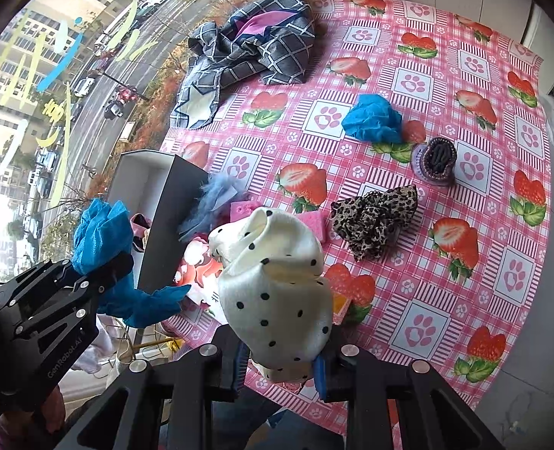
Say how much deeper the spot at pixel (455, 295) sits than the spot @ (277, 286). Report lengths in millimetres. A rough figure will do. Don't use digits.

One hundred sixty-four millimetres

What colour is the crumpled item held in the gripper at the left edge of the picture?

Bright blue

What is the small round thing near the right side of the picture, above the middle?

It looks like a rolled-up or bunched piece of dark fabric, with a purplish-grey band around it.

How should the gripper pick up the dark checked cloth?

Pinch a raised fold of the fabric and lift it slowly so that it doesn't drag other things along.

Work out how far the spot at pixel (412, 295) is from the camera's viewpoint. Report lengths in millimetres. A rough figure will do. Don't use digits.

Two hundred sixty-four millimetres

